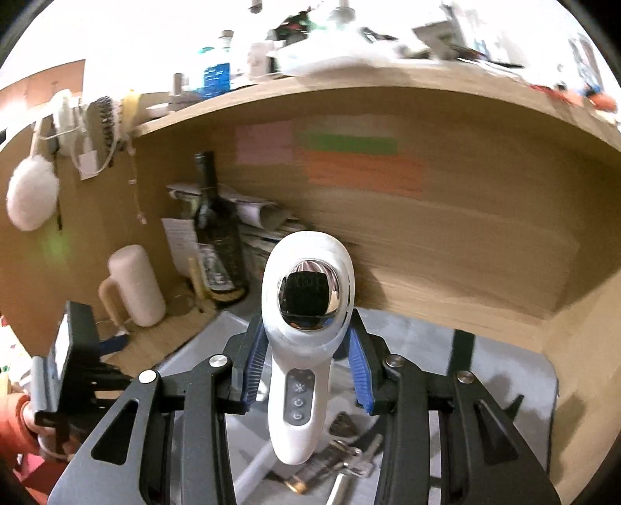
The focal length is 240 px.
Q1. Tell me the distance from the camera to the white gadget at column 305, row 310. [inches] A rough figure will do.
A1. 4 in

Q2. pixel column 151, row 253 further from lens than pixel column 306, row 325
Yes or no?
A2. yes

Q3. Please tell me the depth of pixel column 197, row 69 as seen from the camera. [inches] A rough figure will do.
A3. 12 in

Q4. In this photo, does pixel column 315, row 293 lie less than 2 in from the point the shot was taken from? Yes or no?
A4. no

